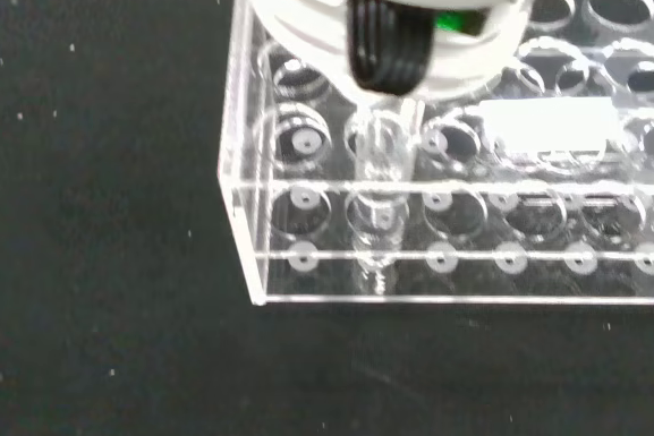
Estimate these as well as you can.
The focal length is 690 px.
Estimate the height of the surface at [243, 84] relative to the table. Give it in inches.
2.8 inches
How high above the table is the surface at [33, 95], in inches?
0.0 inches
